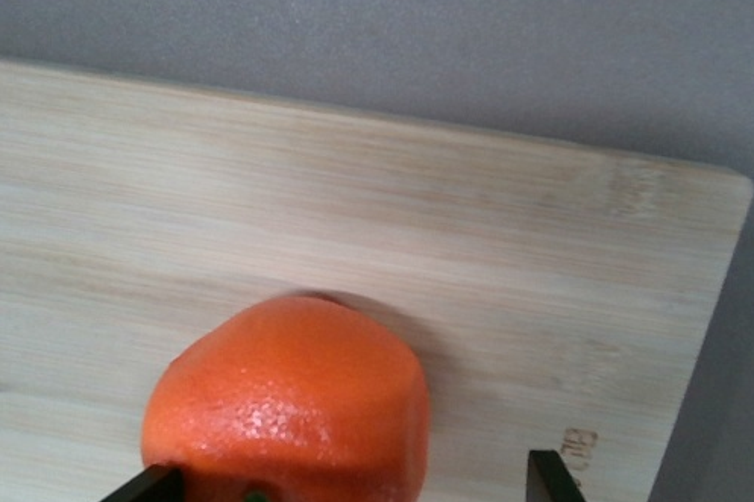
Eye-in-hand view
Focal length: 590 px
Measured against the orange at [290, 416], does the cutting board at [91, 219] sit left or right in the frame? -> left
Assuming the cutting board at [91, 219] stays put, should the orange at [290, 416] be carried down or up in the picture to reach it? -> up
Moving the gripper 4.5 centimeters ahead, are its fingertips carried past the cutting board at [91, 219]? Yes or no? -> yes
